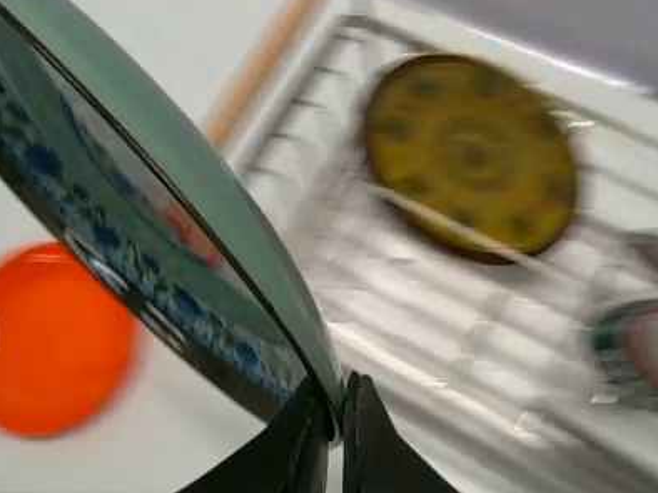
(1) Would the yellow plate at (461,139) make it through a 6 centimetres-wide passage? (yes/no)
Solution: No.
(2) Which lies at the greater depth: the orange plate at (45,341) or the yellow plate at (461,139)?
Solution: The orange plate.
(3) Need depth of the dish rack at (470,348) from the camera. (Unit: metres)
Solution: Around 0.459 metres.
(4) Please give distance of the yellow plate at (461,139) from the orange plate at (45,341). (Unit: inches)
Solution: Around 13.7 inches.
